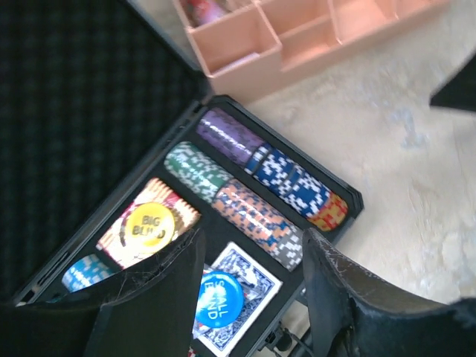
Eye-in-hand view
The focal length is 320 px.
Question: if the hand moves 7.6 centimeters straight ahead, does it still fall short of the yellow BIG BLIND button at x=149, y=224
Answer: yes

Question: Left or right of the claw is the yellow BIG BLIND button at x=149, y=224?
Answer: left

